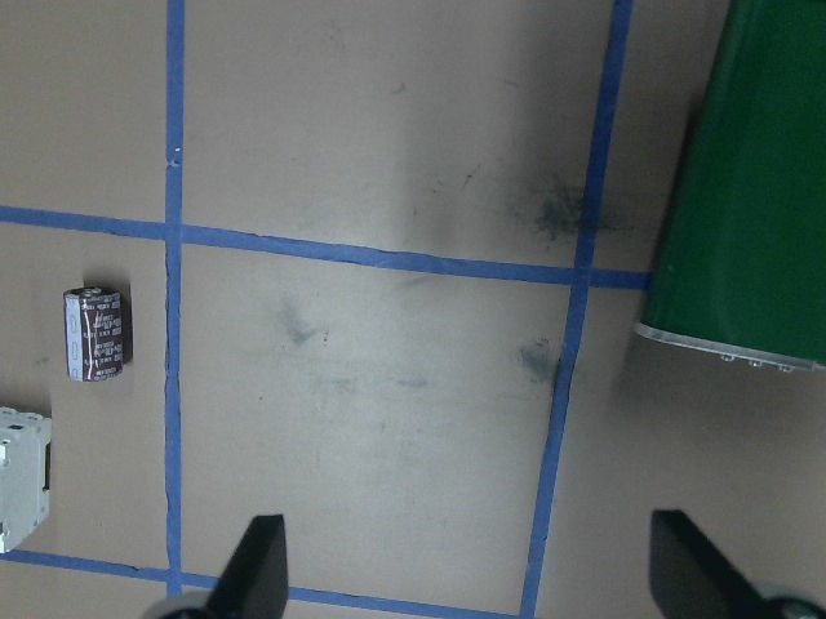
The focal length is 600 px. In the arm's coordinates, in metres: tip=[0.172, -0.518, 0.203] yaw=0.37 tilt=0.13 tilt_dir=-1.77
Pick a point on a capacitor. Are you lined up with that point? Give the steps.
Capacitor: at (93, 308)
Going straight down, the gripper lands at: (461, 333)
Error right in the image ≈ -0.210 m
Error up in the image ≈ 0.020 m
Image right, in the arm's axes = (cos(yaw), sin(yaw)) = (cos(0.37), sin(0.37)) = (0.932, 0.362)
Image up, in the arm's axes = (-sin(yaw), cos(yaw)) = (-0.362, 0.932)
Move = error right * image right + error up * image up = -0.210 * (0.932, 0.362) + 0.020 * (-0.362, 0.932) = (-0.203, -0.057) m
New position = tip + move = (0.172, -0.518) + (-0.203, -0.057) = (-0.031, -0.575) m
Length of the move = sqrt((-0.203)^2 + (-0.057)^2) = 0.211 m
Lined up (within 0.02 m)? 0.211 >= 0.02, so no
